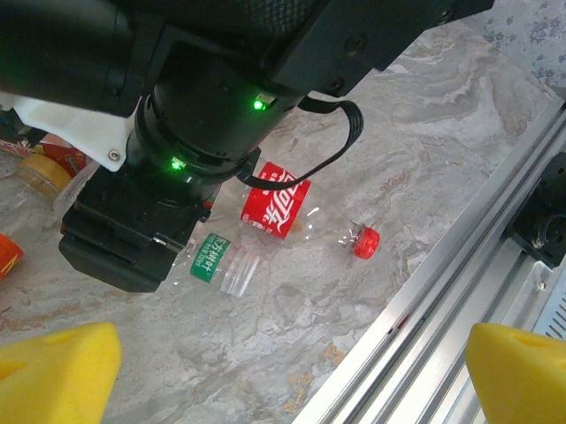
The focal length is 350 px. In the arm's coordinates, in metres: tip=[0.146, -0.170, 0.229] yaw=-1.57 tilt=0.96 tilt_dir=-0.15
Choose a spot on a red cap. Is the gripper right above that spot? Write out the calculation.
Red cap: pixel (364, 241)
Spot straight below the gripper: (234, 379)
Error right in the picture ≈ 0.109 m
Error up in the picture ≈ 0.117 m
Picture right, in the arm's axes = (cos(yaw), sin(yaw)) = (cos(-1.57), sin(-1.57)) = (0.001, -1.000)
Picture up, in the arm's axes = (-sin(yaw), cos(yaw)) = (1.000, 0.001)
Move = error right × picture right + error up × picture up = 0.109 × (0.001, -1.000) + 0.117 × (1.000, 0.001) = (0.117, -0.109) m
Target = tip + move = (0.146, -0.170) + (0.117, -0.109) = (0.263, -0.279) m
Distance to move = √(0.117² + (-0.109)²) = 0.160 m
Lined up (within 0.02 m)? 0.160 ≥ 0.02, so no
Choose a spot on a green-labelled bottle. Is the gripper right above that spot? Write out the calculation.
Green-labelled bottle: pixel (217, 259)
Spot straight below the gripper: (234, 379)
Error right in the picture ≈ -0.024 m
Error up in the picture ≈ 0.085 m
Picture right, in the arm's axes = (cos(yaw), sin(yaw)) = (cos(-1.57), sin(-1.57)) = (0.001, -1.000)
Picture up, in the arm's axes = (-sin(yaw), cos(yaw)) = (1.000, 0.001)
Move = error right × picture right + error up × picture up = -0.024 × (0.001, -1.000) + 0.085 × (1.000, 0.001) = (0.085, 0.024) m
Target = tip + move = (0.146, -0.170) + (0.085, 0.024) = (0.231, -0.146) m
Distance to move = √(0.085² + 0.024²) = 0.088 m
Lined up (within 0.02 m)? 0.088 ≥ 0.02, so no
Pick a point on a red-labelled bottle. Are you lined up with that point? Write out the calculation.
Red-labelled bottle: pixel (276, 201)
Spot straight below the gripper: (234, 379)
Error right in the picture ≈ 0.022 m
Error up in the picture ≈ 0.138 m
Picture right, in the arm's axes = (cos(yaw), sin(yaw)) = (cos(-1.57), sin(-1.57)) = (0.001, -1.000)
Picture up, in the arm's axes = (-sin(yaw), cos(yaw)) = (1.000, 0.001)
Move = error right × picture right + error up × picture up = 0.022 × (0.001, -1.000) + 0.138 × (1.000, 0.001) = (0.138, -0.022) m
Target = tip + move = (0.146, -0.170) + (0.138, -0.022) = (0.284, -0.192) m
Distance to move = √(0.138² + (-0.022)²) = 0.140 m
Lined up (within 0.02 m)? 0.140 ≥ 0.02, so no
